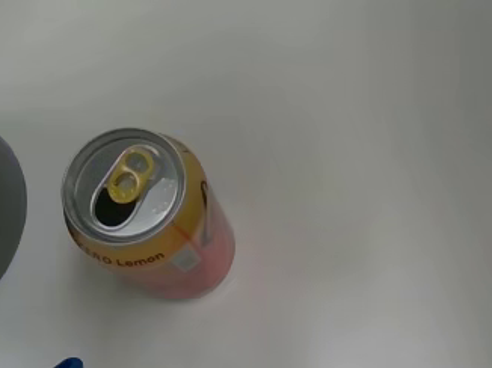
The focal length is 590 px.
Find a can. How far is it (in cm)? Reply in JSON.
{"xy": [154, 213], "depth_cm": 25.1}
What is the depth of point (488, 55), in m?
0.41
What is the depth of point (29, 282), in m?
0.37
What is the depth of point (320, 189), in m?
0.38
